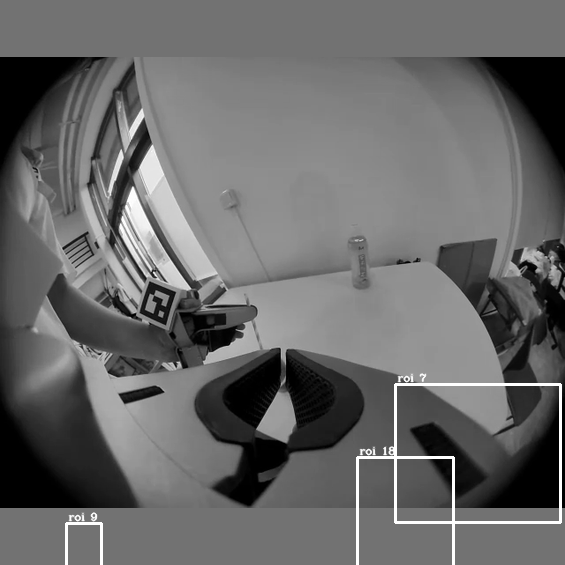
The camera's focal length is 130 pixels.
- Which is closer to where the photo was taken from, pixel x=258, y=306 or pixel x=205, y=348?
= pixel x=205, y=348
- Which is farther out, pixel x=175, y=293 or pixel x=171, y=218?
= pixel x=171, y=218
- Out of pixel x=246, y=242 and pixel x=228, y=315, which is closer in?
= pixel x=228, y=315
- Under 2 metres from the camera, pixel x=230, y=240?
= Yes
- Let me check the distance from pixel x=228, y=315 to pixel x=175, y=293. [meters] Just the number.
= 0.085
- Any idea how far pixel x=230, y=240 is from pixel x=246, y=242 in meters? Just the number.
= 0.098
